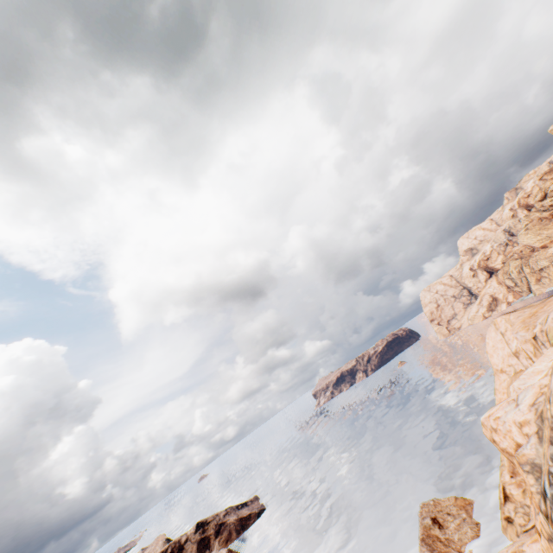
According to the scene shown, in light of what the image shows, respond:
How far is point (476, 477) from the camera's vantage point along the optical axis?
145 feet

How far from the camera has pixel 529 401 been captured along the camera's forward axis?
13867 mm

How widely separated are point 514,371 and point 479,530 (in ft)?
69.8

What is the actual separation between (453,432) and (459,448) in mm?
7172

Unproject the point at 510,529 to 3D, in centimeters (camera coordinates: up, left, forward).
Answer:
(-2945, -2723, 3222)

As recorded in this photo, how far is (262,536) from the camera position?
246 ft

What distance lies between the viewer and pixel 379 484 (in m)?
60.8

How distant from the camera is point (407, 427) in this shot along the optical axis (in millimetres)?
78562

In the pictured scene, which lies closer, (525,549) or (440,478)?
(525,549)

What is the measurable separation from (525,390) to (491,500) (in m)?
38.7

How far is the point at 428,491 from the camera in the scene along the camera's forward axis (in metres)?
48.6

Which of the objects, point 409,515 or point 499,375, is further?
point 409,515

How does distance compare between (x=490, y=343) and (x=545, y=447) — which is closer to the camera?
(x=545, y=447)

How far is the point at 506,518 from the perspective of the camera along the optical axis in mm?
32688

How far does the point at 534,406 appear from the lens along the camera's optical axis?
13.3m

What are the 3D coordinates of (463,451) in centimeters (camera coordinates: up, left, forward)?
(-3314, -3543, 5238)

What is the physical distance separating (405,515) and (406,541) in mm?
5664

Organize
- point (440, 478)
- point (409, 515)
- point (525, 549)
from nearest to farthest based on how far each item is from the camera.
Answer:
1. point (525, 549)
2. point (409, 515)
3. point (440, 478)

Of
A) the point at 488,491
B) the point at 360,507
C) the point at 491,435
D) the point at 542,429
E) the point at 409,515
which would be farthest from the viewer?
the point at 360,507

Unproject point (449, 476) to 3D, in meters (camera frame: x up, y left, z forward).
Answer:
(-35.09, -30.39, 48.50)

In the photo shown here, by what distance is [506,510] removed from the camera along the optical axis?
3300 centimetres

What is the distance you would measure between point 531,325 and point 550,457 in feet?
78.1

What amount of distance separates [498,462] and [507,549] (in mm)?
26051
